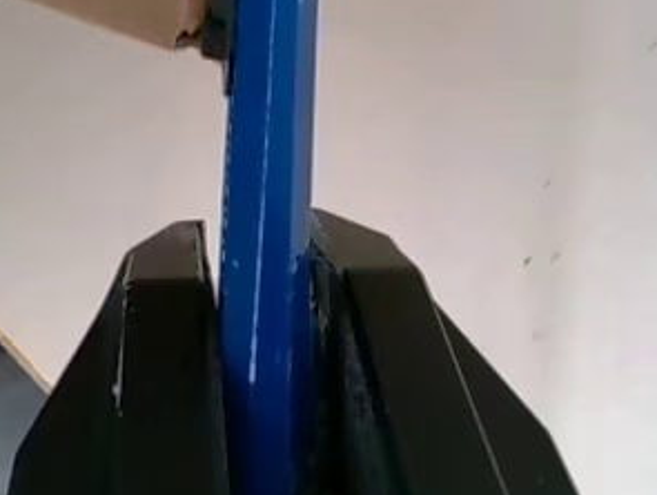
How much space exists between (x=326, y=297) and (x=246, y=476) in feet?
0.054

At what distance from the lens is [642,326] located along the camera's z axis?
0.206 m

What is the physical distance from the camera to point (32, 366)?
9.83 inches

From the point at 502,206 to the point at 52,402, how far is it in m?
0.150

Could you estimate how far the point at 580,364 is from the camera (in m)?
0.211

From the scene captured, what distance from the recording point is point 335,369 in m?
0.074

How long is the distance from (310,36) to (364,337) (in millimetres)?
26

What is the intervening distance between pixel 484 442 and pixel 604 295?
14.7 centimetres

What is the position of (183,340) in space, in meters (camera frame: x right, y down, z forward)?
(-0.012, 0.007, 0.070)

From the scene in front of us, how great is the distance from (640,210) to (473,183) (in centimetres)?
3.4

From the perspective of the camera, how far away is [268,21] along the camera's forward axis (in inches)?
2.90

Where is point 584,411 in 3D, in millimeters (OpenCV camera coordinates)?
(57, 37, 215)

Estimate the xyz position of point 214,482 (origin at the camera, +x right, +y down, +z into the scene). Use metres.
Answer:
(-0.008, 0.016, 0.060)

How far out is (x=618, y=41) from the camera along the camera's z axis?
0.186m

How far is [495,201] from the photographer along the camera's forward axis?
20.3 centimetres

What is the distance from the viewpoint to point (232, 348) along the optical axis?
7.1cm

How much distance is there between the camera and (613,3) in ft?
0.600

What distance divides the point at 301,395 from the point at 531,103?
0.135 metres
